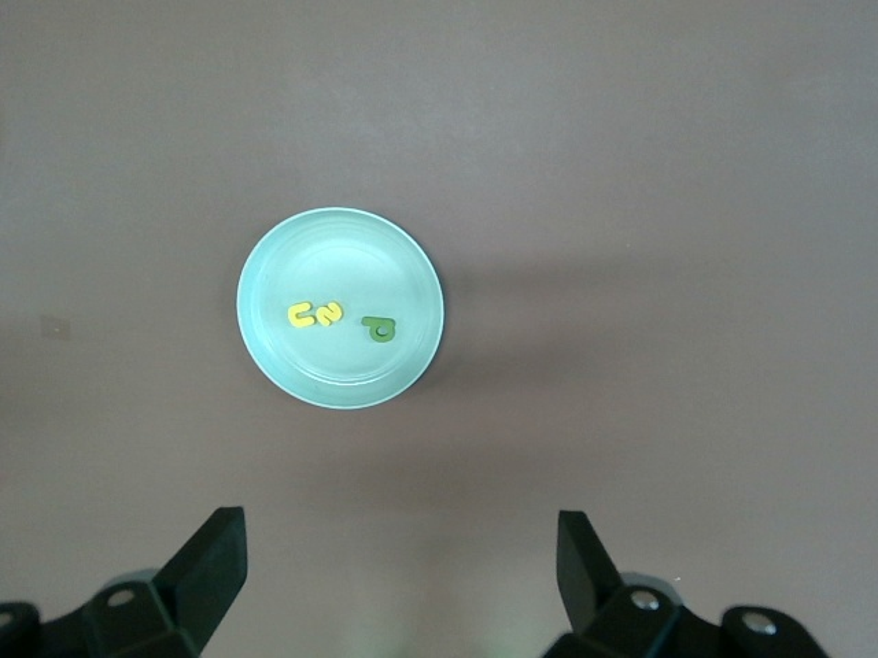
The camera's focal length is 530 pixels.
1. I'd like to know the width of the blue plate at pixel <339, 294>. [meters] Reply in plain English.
The width of the blue plate at pixel <339, 294> is 0.198 meters.
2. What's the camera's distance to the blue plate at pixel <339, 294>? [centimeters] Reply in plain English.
The depth of the blue plate at pixel <339, 294> is 52.7 centimeters.
